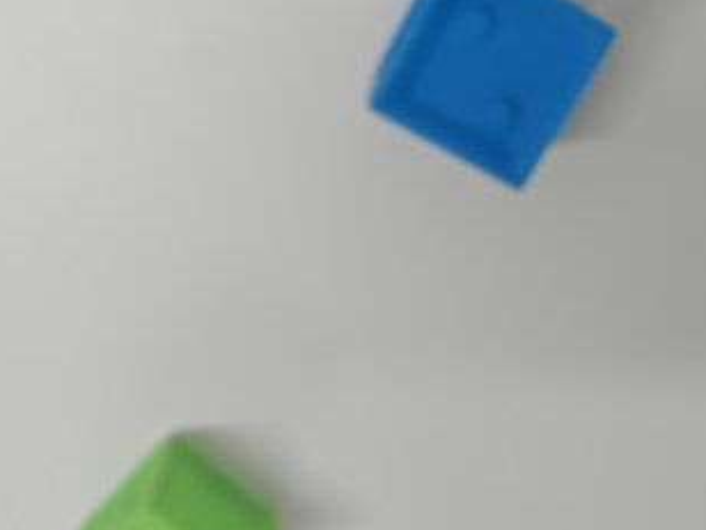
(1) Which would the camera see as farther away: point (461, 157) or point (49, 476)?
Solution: point (49, 476)
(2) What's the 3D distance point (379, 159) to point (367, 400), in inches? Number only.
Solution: 3.5
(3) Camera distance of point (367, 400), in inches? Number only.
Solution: 16.7
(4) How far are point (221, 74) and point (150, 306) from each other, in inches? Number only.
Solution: 3.5
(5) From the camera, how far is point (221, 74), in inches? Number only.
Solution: 15.4
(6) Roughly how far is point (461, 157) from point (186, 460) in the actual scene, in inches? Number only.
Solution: 6.2
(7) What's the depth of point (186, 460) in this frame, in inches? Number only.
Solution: 16.7
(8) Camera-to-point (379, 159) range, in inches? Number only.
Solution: 15.7
